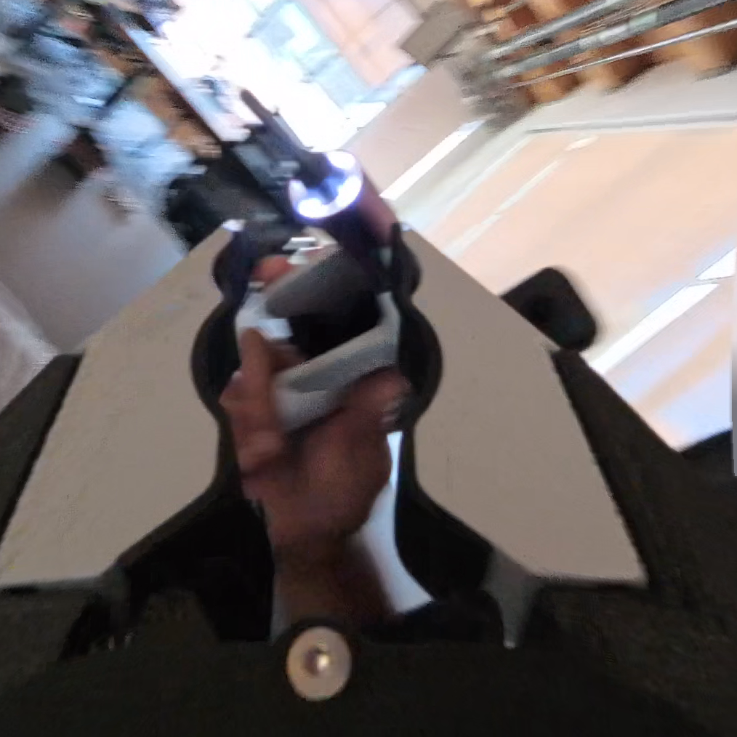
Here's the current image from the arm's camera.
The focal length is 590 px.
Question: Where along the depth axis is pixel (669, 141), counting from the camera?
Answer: 3.44 m

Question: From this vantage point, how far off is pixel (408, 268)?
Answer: 0.12 m

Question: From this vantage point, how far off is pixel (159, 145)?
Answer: 4.62 m

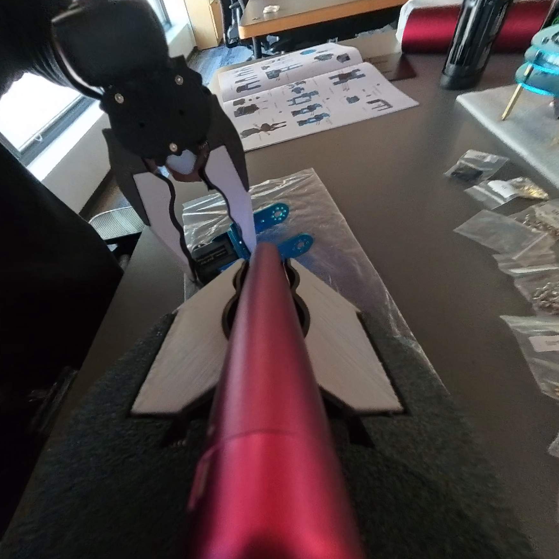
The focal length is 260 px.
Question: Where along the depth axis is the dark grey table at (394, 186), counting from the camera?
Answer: 0.30 m

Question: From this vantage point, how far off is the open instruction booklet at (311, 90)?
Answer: 0.48 m

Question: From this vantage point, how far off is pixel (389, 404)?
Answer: 0.06 m

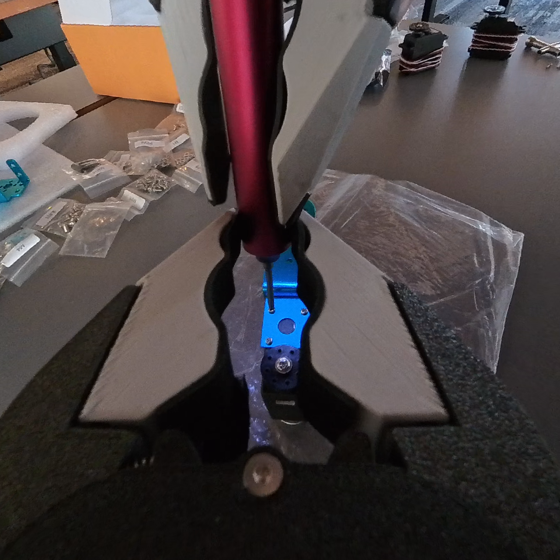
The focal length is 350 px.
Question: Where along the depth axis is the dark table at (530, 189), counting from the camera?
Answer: 0.27 m

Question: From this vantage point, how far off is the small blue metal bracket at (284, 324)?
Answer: 0.16 m

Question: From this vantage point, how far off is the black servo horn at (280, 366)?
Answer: 0.15 m

